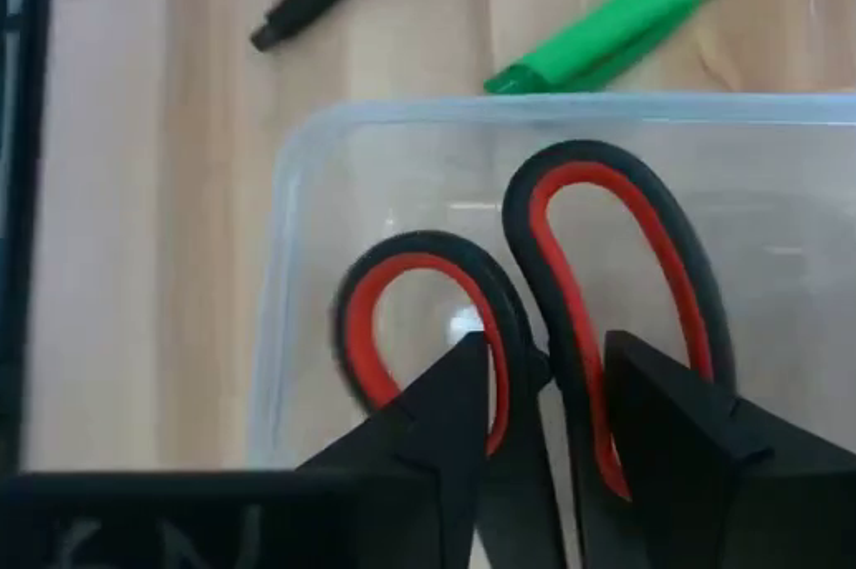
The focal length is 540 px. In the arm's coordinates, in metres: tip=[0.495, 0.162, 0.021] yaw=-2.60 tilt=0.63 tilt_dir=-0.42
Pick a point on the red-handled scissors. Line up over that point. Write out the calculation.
Red-handled scissors: pixel (573, 162)
Spot straight below the gripper: (561, 364)
Offset right in the image ≈ 0.005 m
Offset up in the image ≈ 0.039 m
Image right, in the arm's axes = (cos(yaw), sin(yaw)) = (cos(-2.60), sin(-2.60)) = (-0.857, -0.516)
Image up, in the arm's axes = (-sin(yaw), cos(yaw)) = (0.516, -0.857)
Move = offset right × image right + offset up × image up = 0.005 × (-0.857, -0.516) + 0.039 × (0.516, -0.857) = (0.016, -0.036) m
New position = tip + move = (0.495, 0.162) + (0.016, -0.036) = (0.511, 0.126) m
Distance to move = √(0.016² + (-0.036)²) = 0.039 m
Already lined up (within 0.02 m)? 0.039 ≥ 0.02, so no
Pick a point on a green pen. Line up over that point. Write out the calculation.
Green pen: pixel (578, 62)
Spot straight below the gripper: (561, 364)
Offset right in the image ≈ 0.000 m
Offset up in the image ≈ 0.072 m
Image right, in the arm's axes = (cos(yaw), sin(yaw)) = (cos(-2.60), sin(-2.60)) = (-0.857, -0.516)
Image up, in the arm's axes = (-sin(yaw), cos(yaw)) = (0.516, -0.857)
Move = offset right × image right + offset up × image up = 0.000 × (-0.857, -0.516) + 0.072 × (0.516, -0.857) = (0.037, -0.062) m
New position = tip + move = (0.495, 0.162) + (0.037, -0.062) = (0.532, 0.100) m
Distance to move = √(0.037² + (-0.062)²) = 0.072 m
Already lined up (within 0.02 m)? 0.072 ≥ 0.02, so no
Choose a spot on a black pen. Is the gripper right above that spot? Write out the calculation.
Black pen: pixel (283, 28)
Spot straight below the gripper: (561, 364)
Offset right in the image ≈ -0.093 m
Offset up in the image ≈ 0.101 m
Image right, in the arm's axes = (cos(yaw), sin(yaw)) = (cos(-2.60), sin(-2.60)) = (-0.857, -0.516)
Image up, in the arm's axes = (-sin(yaw), cos(yaw)) = (0.516, -0.857)
Move = offset right × image right + offset up × image up = -0.093 × (-0.857, -0.516) + 0.101 × (0.516, -0.857) = (0.132, -0.039) m
New position = tip + move = (0.495, 0.162) + (0.132, -0.039) = (0.627, 0.123) m
Distance to move = √(0.132² + (-0.039)²) = 0.138 m
Lined up (within 0.02 m)? 0.138 ≥ 0.02, so no
